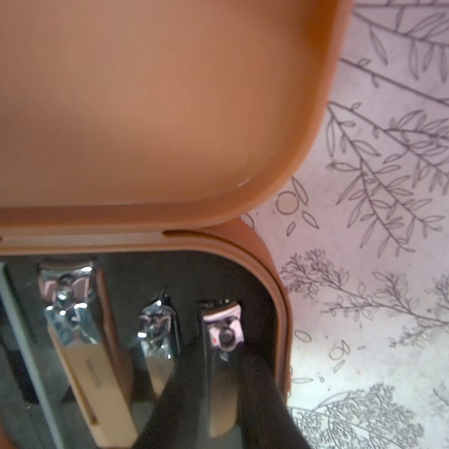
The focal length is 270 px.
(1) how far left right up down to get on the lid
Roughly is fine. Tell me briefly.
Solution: It needs 30mm left and 80mm up.
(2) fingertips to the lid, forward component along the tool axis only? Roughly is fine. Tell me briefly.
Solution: 11mm more.
